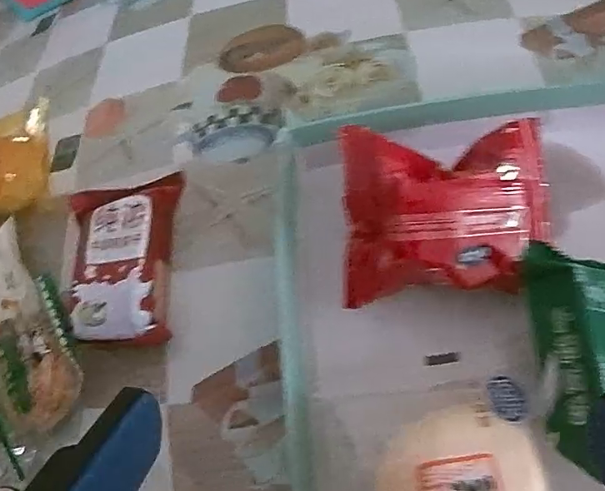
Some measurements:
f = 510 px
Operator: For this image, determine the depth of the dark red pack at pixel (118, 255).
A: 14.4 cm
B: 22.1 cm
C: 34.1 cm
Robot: B: 22.1 cm
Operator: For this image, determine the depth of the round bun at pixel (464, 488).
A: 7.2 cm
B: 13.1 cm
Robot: B: 13.1 cm
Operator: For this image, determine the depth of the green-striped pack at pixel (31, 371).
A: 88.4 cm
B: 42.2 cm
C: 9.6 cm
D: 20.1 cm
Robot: D: 20.1 cm
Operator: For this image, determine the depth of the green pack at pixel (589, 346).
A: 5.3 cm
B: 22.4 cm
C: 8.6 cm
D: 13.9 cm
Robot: D: 13.9 cm
